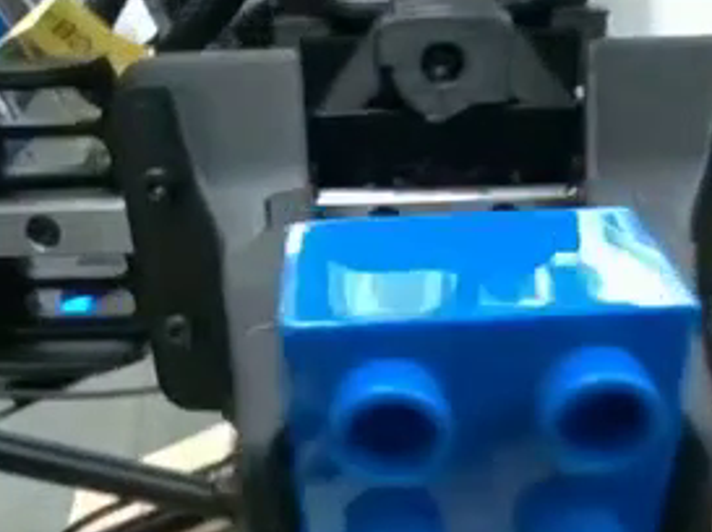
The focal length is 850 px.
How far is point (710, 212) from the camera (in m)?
0.134
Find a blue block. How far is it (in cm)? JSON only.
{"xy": [486, 327], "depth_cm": 6.8}
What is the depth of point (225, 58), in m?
0.129
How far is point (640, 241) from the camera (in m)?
0.077
